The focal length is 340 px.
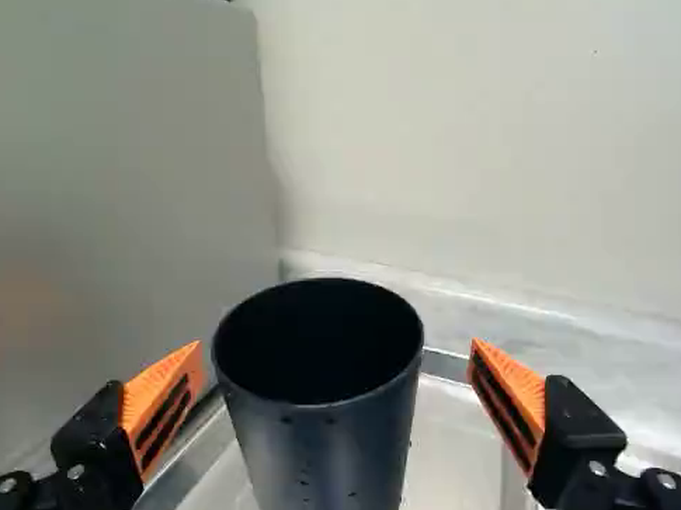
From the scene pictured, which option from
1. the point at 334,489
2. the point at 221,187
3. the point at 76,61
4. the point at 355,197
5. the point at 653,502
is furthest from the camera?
the point at 355,197

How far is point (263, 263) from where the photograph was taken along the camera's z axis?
1.067 feet

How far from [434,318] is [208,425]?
0.225 meters

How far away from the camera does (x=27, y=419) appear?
6.41 inches

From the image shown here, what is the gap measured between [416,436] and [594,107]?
28.9 cm

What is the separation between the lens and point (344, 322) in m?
0.184

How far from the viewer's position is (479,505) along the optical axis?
220 millimetres

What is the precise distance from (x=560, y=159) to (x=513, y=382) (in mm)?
214

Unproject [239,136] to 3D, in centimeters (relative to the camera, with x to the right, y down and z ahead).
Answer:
(-8.1, -9.3, 27.1)

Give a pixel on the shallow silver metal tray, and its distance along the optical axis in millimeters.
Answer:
(452, 484), 236 millimeters

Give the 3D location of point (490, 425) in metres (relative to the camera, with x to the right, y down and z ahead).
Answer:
(0.127, 0.144, 0.279)

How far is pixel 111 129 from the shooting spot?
0.182m

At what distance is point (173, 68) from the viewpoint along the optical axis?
0.688 ft

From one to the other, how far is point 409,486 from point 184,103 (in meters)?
0.306

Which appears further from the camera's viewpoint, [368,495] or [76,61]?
[76,61]

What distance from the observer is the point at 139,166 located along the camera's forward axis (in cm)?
20.0

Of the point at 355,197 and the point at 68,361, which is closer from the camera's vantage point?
the point at 68,361

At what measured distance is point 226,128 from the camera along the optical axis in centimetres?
25.7
